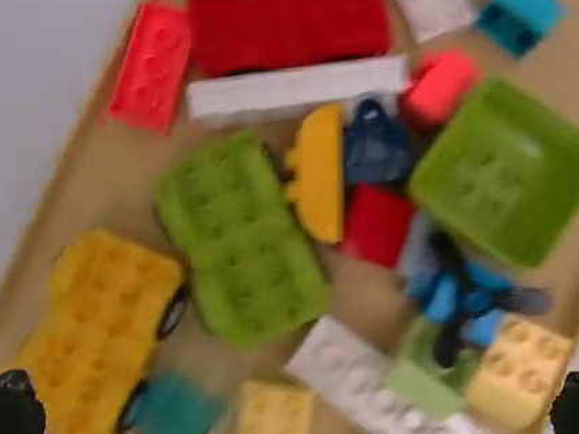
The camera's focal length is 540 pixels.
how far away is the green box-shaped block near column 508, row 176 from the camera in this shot about 0.248 metres
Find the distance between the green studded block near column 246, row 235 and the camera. about 0.257 metres
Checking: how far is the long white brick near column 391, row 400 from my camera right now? about 0.252 metres
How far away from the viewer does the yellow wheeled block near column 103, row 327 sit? about 0.254 metres
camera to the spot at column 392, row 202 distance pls about 0.254 metres
